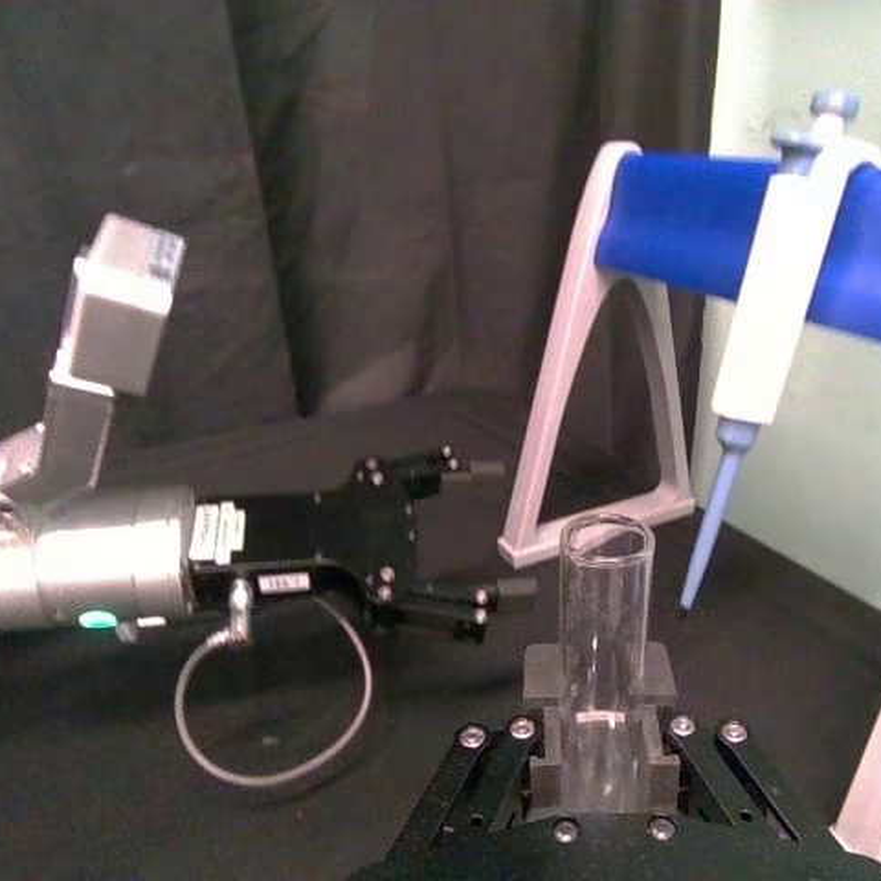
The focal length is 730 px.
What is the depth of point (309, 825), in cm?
32.3
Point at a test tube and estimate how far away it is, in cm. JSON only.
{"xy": [604, 546], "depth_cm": 14.5}
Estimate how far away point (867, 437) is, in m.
0.78
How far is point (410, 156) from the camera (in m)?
0.70
